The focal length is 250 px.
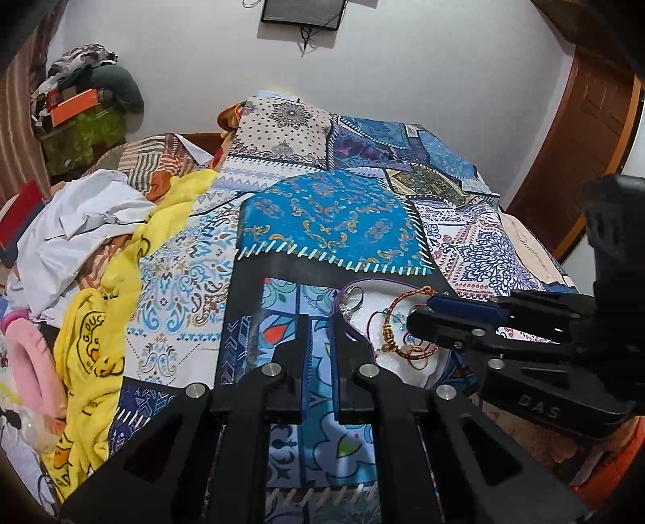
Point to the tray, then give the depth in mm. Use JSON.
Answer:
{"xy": [393, 290], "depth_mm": 204}

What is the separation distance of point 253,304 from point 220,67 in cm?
143.6

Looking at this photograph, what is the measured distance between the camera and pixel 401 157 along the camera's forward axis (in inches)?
25.94

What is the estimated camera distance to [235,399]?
0.214 feet

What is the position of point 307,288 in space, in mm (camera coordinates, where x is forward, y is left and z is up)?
(213, 14, -24)

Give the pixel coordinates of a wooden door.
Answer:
(585, 133)

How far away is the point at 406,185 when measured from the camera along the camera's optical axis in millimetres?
449

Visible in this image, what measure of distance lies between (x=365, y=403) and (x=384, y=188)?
0.405 metres

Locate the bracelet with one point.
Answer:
[397,319]

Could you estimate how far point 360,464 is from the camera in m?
0.116

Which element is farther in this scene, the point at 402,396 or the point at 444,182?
the point at 444,182

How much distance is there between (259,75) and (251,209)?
128.4cm

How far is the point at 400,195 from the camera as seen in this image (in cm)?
39.2

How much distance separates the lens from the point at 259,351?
167mm

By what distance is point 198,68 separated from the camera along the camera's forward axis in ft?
3.067

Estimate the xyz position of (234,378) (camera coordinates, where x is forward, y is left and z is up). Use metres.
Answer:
(0.155, 0.063, -0.084)

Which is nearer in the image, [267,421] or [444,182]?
[267,421]

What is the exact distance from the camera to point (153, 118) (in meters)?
1.078

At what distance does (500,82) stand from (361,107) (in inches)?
43.22

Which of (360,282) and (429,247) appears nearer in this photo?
(360,282)
